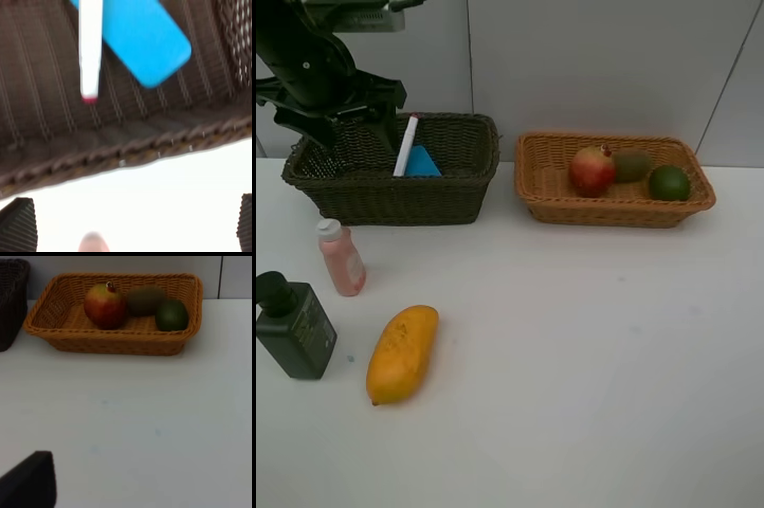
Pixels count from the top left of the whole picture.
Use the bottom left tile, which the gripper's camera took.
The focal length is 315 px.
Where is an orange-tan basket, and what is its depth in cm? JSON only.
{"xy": [113, 343], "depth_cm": 53.2}
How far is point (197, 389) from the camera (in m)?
0.502
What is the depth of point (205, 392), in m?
0.497
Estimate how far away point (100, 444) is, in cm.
44.1
